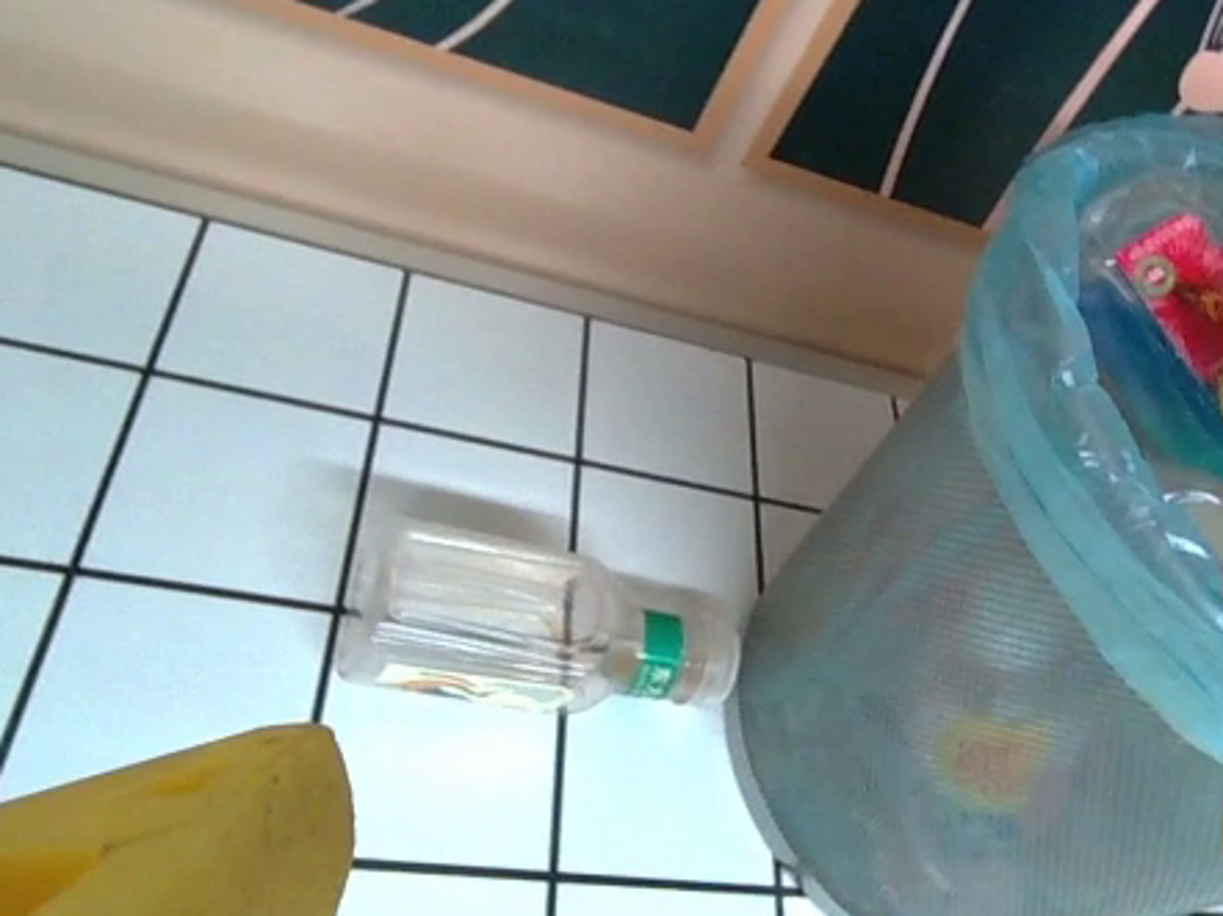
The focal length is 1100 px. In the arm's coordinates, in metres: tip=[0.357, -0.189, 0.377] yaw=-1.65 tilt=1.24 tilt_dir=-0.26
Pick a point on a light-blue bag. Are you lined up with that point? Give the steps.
Light-blue bag: at (1041, 366)
Spot straight below the gripper: below the picture
Gap right in the picture ~ 0.118 m
Gap up in the picture ~ 0.163 m
Picture right, in the arm's axes = (cos(yaw), sin(yaw)) = (cos(-1.65), sin(-1.65)) = (-0.079, -0.997)
Picture up, in the arm's axes = (-sin(yaw), cos(yaw)) = (0.997, -0.079)
Move = gap right * picture right + gap up * picture up = 0.118 * (-0.079, -0.997) + 0.163 * (0.997, -0.079) = (0.153, -0.131) m
Goal = tip + move = (0.357, -0.189) + (0.153, -0.131) = (0.510, -0.320) m
Length of the move = sqrt(0.153**2 + (-0.131)**2) = 0.201 m
Lined up (within 0.02 m)? 0.201 >= 0.02, so no
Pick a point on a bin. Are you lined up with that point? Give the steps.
Bin: at (972, 654)
Spot straight below the gripper: below the picture
Gap right in the picture ~ 0.149 m
Gap up in the picture ~ 0.126 m
Picture right, in the arm's axes = (cos(yaw), sin(yaw)) = (cos(-1.65), sin(-1.65)) = (-0.079, -0.997)
Picture up, in the arm's axes = (-sin(yaw), cos(yaw)) = (0.997, -0.079)
Move = gap right * picture right + gap up * picture up = 0.149 * (-0.079, -0.997) + 0.126 * (0.997, -0.079) = (0.114, -0.159) m
Goal = tip + move = (0.357, -0.189) + (0.114, -0.159) = (0.471, -0.348) m
Length of the move = sqrt(0.114**2 + (-0.159)**2) = 0.196 m
Lined up (within 0.02 m)? 0.196 >= 0.02, so no
